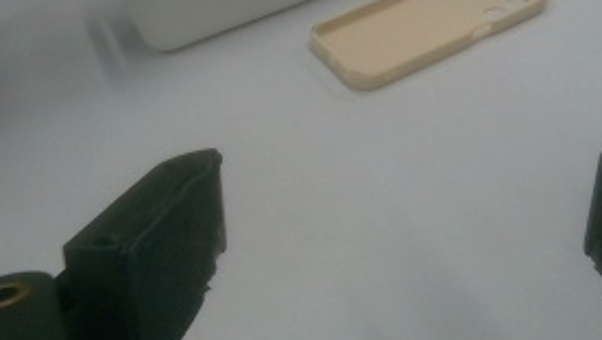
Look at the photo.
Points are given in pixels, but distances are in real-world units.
[INFO] est. distance pixel [404, 203] to pixel [566, 306]: 8.5 cm
[INFO] direct distance pixel [140, 155]–pixel [328, 134]: 11.4 cm
[INFO] pixel [328, 134] compared to pixel [382, 29], nearer: pixel [328, 134]
[INFO] depth to pixel [151, 49]: 37.7 cm
[INFO] pixel [363, 253] z distance from camera: 22.3 cm
